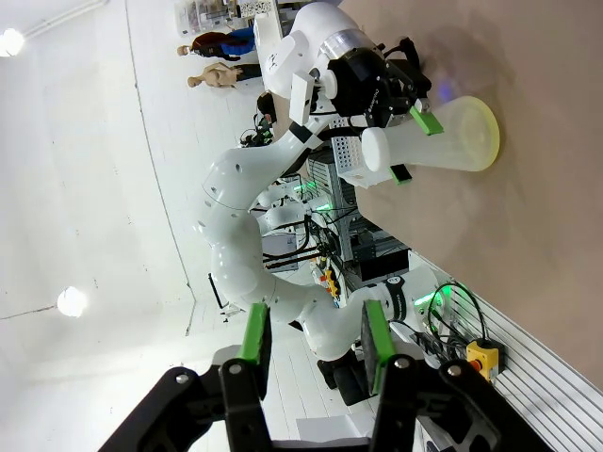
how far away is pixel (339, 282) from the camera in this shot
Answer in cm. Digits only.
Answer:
208.7
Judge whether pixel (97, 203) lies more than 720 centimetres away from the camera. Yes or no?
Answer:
No
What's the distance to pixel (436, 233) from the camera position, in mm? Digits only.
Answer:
606
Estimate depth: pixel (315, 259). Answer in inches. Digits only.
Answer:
104.8
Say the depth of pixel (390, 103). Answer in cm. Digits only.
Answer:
37.8
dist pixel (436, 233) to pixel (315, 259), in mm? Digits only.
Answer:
2076
